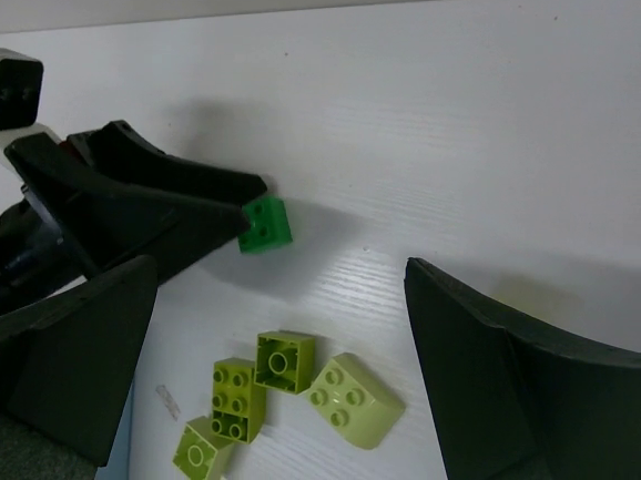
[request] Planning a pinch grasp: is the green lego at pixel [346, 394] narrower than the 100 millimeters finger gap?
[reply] Yes
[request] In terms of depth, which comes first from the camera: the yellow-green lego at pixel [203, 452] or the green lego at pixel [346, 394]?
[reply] The green lego
